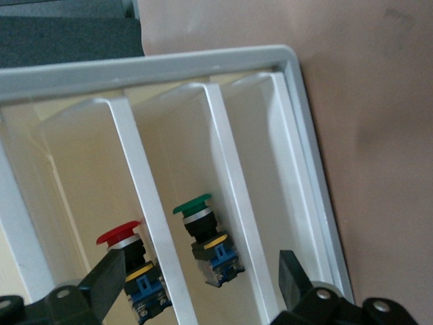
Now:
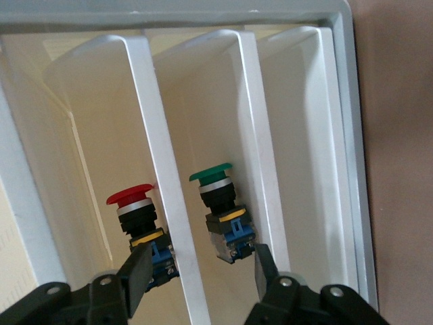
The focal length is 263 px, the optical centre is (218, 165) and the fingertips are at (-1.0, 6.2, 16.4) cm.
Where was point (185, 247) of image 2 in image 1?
[174, 276]
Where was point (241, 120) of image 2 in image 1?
[214, 155]
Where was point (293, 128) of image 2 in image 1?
[262, 155]
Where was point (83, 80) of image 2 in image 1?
[67, 130]
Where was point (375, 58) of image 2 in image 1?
[322, 94]
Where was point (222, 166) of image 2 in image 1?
[202, 197]
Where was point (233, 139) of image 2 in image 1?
[210, 173]
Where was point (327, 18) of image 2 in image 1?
[278, 65]
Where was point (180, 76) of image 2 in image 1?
[157, 117]
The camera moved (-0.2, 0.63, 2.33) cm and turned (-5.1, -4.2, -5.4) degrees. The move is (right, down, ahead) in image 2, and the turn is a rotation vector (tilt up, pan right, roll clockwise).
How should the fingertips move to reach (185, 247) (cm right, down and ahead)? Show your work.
Match in image 1: (174, 276)
Lens distortion: small
Corrected for the turn = (174, 276) rotated by (5.1, 4.2, 5.4) degrees = (186, 245)
Parallax in y = 245 - 247 = -2 px, too small to triangulate
Depth ≈ 15.1 cm
Right of the camera = (x - centre x) * depth / focal length = (185 - 218) * 15.1 / 263 = -1.9 cm
Down from the camera = (y - centre y) * depth / focal length = (247 - 165) * 15.1 / 263 = 4.7 cm
Offset = (right, down, depth) - fingertips = (-1.9, 4.7, 15.1) - (-1.0, 6.2, 16.4) = (-0.9, -1.5, -1.3) cm
Is that point where the fingertips would close? maybe
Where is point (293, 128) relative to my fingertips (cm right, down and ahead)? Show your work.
Match in image 1: (262, 155)
Lens distortion: small
Corrected for the turn = (262, 155) rotated by (5.1, 4.2, 5.4) degrees = (284, 136)
Parallax in x = 284 - 293 = -9 px, too small to triangulate
Depth ≈ 23.5 cm
Right of the camera = (x - centre x) * depth / focal length = (293 - 218) * 23.5 / 263 = 6.7 cm
Down from the camera = (y - centre y) * depth / focal length = (128 - 165) * 23.5 / 263 = -3.3 cm
Offset = (right, down, depth) - fingertips = (6.7, -3.3, 23.5) - (-1.0, 6.2, 16.4) = (7.7, -9.5, 7.1) cm
Is that point where the fingertips would close? no
